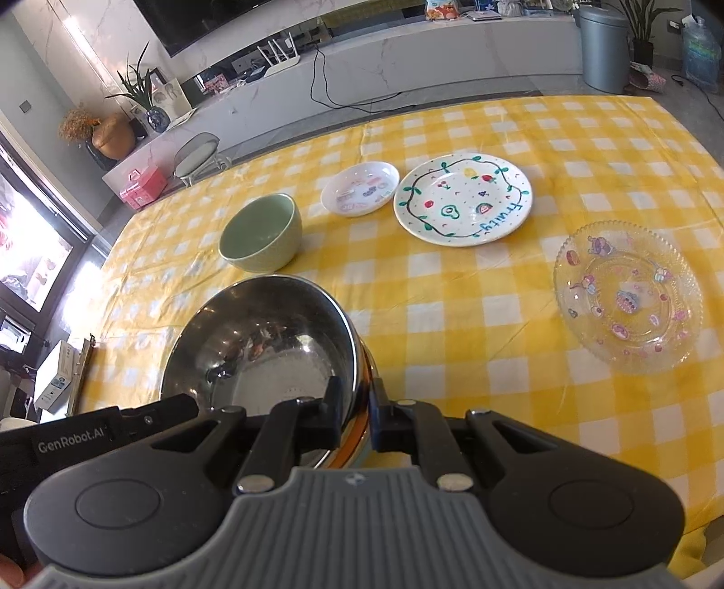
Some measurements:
- How far does the camera sit from the spot at 76,261?
a: 1961 millimetres
b: 407 millimetres
c: 893 millimetres
- a
- Estimate depth: the spot at 241,196.
a: 501 millimetres
b: 271 millimetres
c: 80 millimetres
d: 147 millimetres
- a
- Find the distance between the spot at 521,304 and the camera.
a: 252 millimetres
b: 444 millimetres
- a
- Tell me the distance from the viewpoint to the spot at 173,88.
a: 781 millimetres
b: 1563 millimetres
- b
- The spot at 271,427 is how far from the spot at 76,261?
a: 2891 millimetres
b: 6130 millimetres
- a
- Can you tell how far the spot at 183,82 is from the camera?
a: 1057 millimetres
b: 477 millimetres
c: 1574 millimetres
d: 710 millimetres
- c
- Camera-to-spot at 512,377 range?
a: 225 millimetres
b: 329 millimetres
- a
- Distance between the spot at 241,196 and the spot at 173,88 please
a: 1849 millimetres
b: 3192 millimetres
- a
